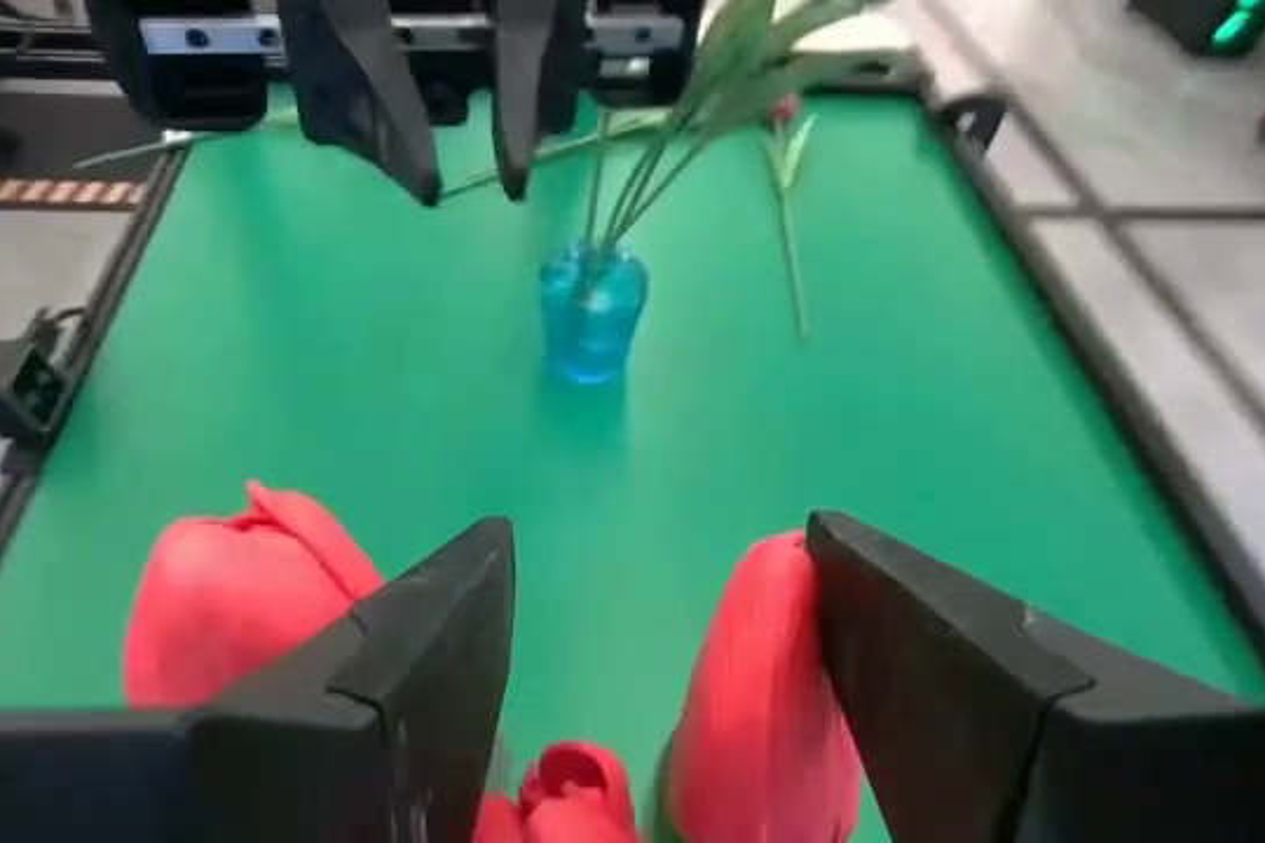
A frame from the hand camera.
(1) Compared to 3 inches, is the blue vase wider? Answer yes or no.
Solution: no
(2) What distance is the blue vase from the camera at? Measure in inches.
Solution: 18.9 inches
